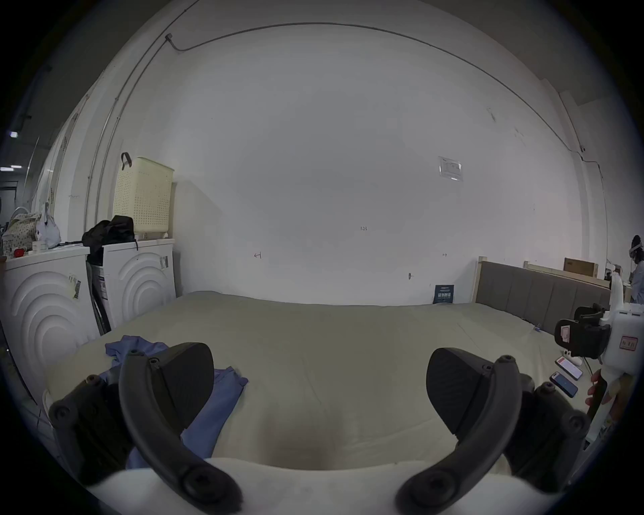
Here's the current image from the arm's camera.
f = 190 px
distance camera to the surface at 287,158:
42 in.
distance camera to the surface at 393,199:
44 in.
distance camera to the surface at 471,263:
46 in.
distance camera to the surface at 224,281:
45 in.
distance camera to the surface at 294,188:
43 in.
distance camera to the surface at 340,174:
43 in.
